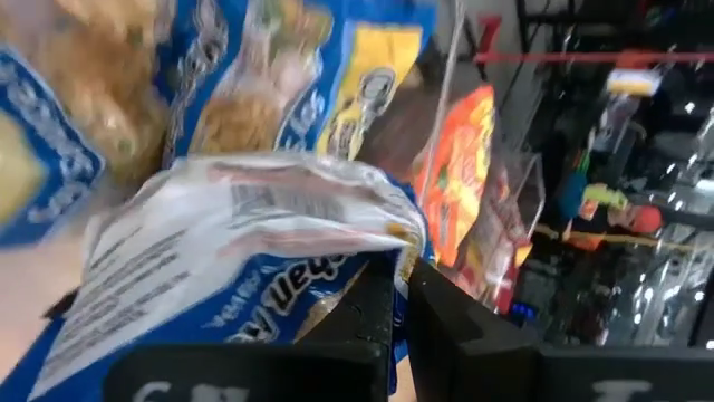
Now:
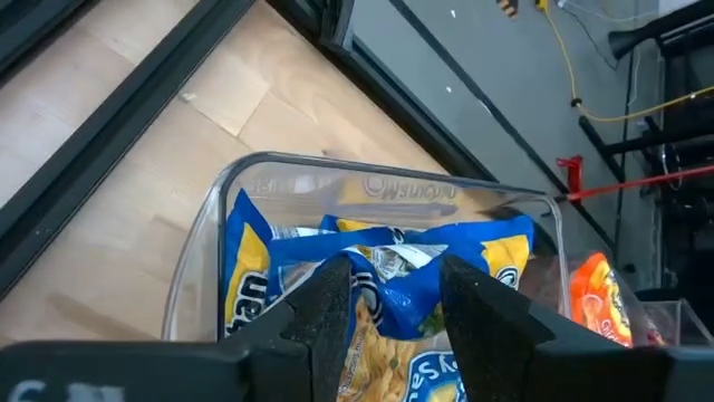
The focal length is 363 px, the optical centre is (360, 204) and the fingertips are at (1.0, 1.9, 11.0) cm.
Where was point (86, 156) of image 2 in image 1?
out of view
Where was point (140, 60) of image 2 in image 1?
out of view
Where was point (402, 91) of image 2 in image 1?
out of view
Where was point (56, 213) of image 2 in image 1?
out of view
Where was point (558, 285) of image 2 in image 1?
[434, 113]
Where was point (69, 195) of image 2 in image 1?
out of view
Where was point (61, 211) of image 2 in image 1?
out of view
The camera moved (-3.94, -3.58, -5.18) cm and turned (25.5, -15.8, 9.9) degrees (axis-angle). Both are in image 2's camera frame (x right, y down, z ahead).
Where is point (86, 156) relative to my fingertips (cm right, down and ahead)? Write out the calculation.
Same point in image 1: out of view, so can't triangulate
Depth by eye ≈ 17.6 cm
Right of the camera ≈ -13.5 cm
Down from the camera ≈ -2.4 cm
Offset = (right, down, depth) − fingertips = (-13.5, -2.4, 17.6) − (1.0, 1.9, 11.0) = (-14.5, -4.3, 6.6) cm
Is that point where the fingertips would close? no
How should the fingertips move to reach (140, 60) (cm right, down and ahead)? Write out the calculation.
Same point in image 1: out of view, so can't triangulate
Depth by eye ≈ 20.0 cm
Right of the camera ≈ -12.3 cm
Down from the camera ≈ -8.0 cm
Offset = (right, down, depth) − fingertips = (-12.3, -8.0, 20.0) − (1.0, 1.9, 11.0) = (-13.3, -9.9, 9.0) cm
Is that point where the fingertips would close? no
